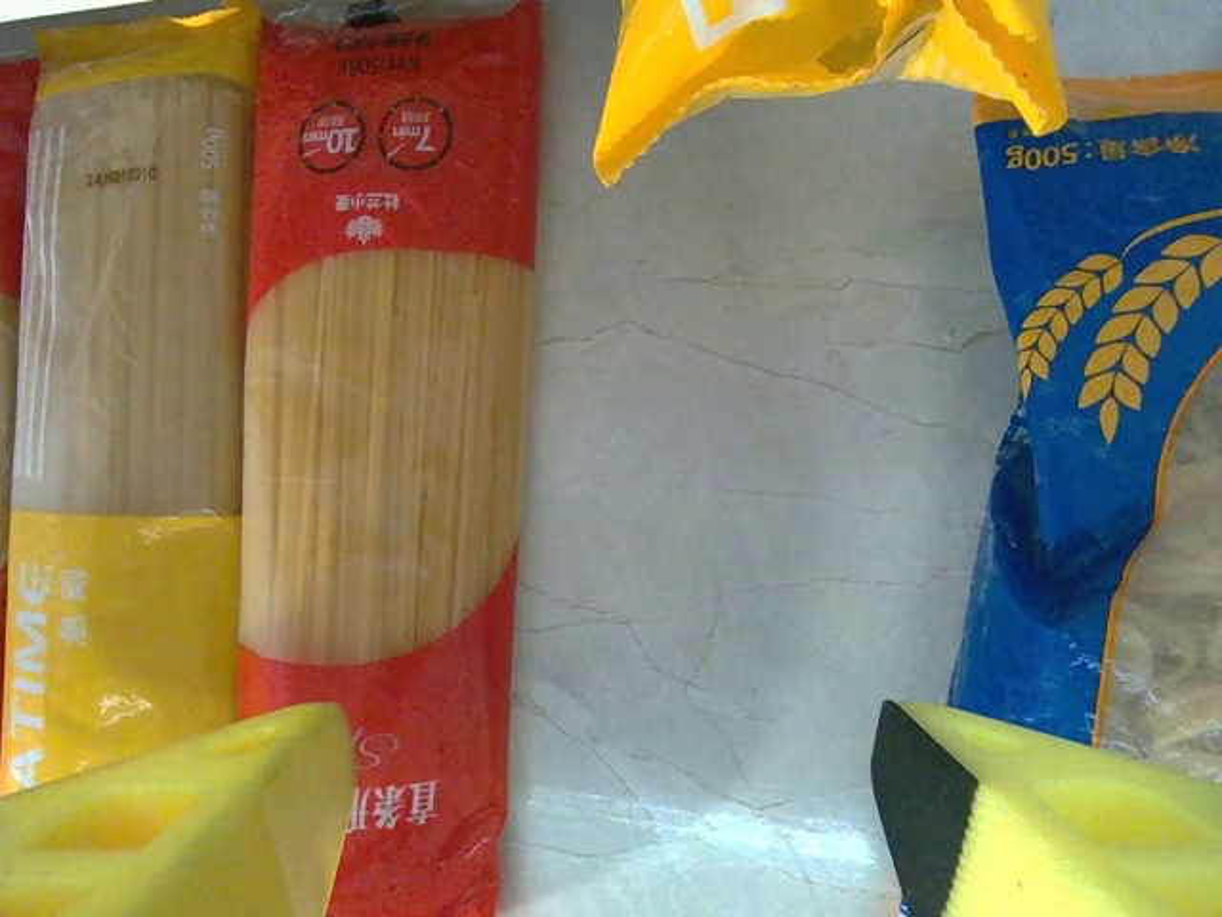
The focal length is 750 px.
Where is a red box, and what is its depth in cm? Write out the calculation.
Location: (382, 478)
Edges: (244, 451), (526, 462)
Apparent span = sqrt((526 - 244)**2 + (462 - 451)**2) = 282 px
Real span ~ 8.1 cm
Distance = focal length * real span / apparent span = 750 * 8.1 / 282 = 21.5 cm
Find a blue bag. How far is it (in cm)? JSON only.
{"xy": [1108, 421], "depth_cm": 15.2}
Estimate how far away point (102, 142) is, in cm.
22.3
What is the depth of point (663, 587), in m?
0.214
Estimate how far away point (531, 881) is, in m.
0.220
